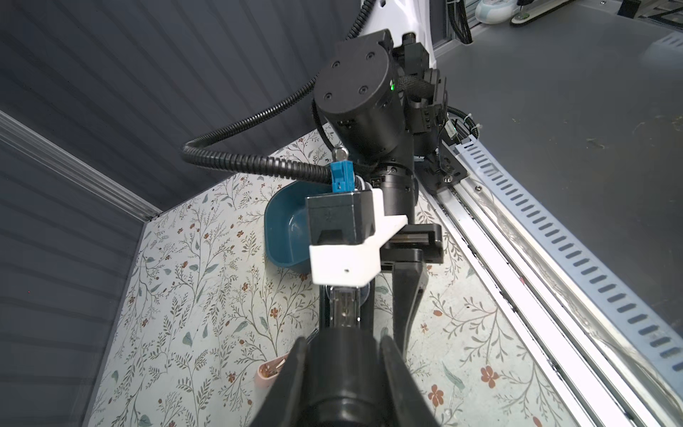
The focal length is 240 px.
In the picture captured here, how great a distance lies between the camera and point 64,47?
462 millimetres

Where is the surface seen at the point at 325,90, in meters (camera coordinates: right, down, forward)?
(-0.012, -0.082, 0.172)

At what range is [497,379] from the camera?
27.0 cm

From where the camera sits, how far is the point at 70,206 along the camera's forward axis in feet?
1.91

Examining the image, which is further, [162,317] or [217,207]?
[217,207]

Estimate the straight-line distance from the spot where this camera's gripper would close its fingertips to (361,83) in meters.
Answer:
0.15

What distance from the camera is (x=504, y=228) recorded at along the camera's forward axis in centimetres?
34.8

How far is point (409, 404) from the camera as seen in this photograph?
0.06 meters

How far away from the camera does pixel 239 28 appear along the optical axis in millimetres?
513

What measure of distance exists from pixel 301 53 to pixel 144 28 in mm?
312

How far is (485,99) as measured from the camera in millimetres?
492

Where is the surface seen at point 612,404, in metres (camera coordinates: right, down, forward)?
(0.264, 0.174, 0.234)

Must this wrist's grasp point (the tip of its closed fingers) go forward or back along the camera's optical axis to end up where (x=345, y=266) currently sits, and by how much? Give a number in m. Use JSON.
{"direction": "forward", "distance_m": 0.025}

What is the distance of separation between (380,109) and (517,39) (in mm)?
615

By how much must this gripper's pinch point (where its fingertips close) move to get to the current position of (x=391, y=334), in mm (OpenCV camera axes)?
(70, 106, 237)

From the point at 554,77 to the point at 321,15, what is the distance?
1.600 ft

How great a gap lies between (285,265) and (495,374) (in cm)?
29.7

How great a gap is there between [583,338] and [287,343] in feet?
1.22

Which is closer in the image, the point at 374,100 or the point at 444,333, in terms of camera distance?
the point at 374,100

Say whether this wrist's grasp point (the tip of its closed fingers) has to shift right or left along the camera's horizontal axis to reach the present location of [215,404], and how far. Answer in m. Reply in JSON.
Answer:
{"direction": "left", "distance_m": 0.193}

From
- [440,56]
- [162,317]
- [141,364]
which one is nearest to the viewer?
[141,364]

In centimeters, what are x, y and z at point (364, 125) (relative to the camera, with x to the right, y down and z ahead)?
(1.6, -5.8, 16.9)

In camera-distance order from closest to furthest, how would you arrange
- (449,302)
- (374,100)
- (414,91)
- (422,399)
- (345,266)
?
1. (422,399)
2. (345,266)
3. (374,100)
4. (414,91)
5. (449,302)

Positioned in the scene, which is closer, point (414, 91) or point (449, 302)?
point (414, 91)

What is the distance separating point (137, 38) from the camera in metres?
0.48

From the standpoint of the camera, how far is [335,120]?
169mm

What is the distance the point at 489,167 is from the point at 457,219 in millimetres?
110
